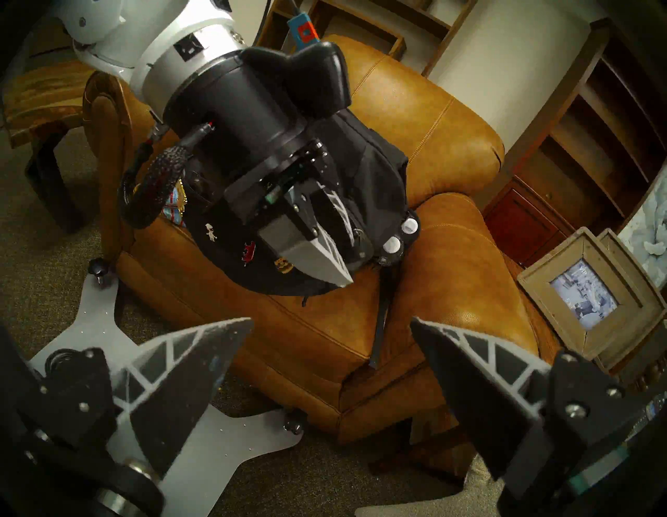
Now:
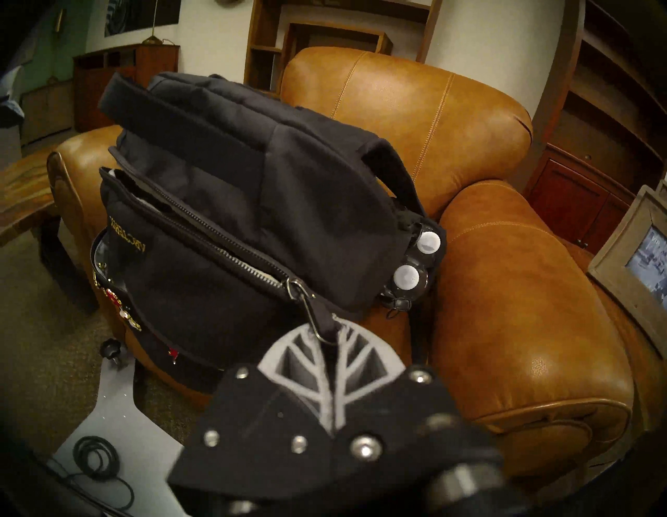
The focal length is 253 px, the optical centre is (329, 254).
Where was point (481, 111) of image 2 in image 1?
[467, 136]
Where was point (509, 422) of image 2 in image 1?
hidden
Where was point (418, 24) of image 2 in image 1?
[435, 37]
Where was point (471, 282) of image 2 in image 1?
[430, 259]
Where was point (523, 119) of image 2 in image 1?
[498, 152]
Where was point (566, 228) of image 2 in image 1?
[511, 250]
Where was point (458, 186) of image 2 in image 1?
[432, 191]
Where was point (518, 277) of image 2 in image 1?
[463, 262]
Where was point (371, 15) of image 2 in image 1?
[395, 16]
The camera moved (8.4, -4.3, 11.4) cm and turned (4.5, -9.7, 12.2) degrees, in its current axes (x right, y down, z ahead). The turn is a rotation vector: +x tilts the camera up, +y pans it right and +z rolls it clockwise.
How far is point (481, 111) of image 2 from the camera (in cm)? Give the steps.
Match in image 1: (467, 136)
Lens distortion: too large to triangulate
Estimated depth ≈ 63.1 cm
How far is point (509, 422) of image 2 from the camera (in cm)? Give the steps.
Match in image 1: hidden, so can't triangulate
Estimated depth ≈ 20.6 cm
